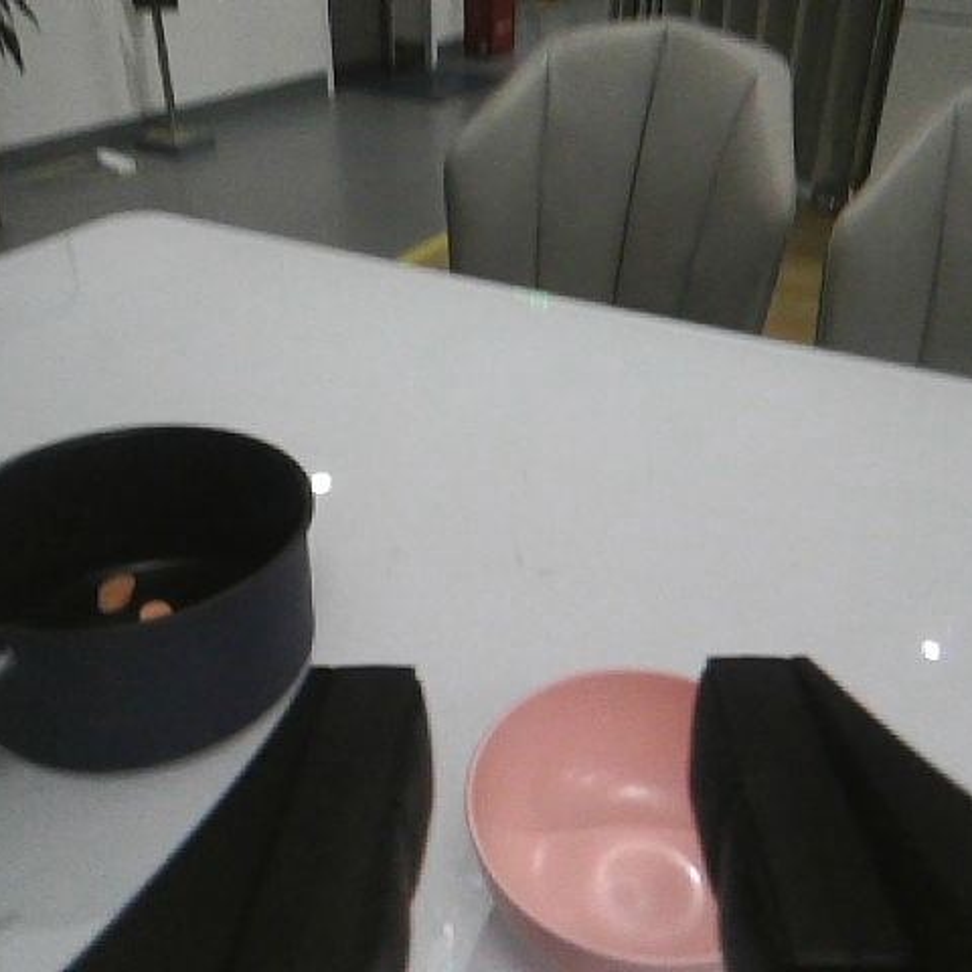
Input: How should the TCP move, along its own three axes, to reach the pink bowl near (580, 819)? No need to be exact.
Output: right 0 inches, then down 8 inches, then forward 9 inches
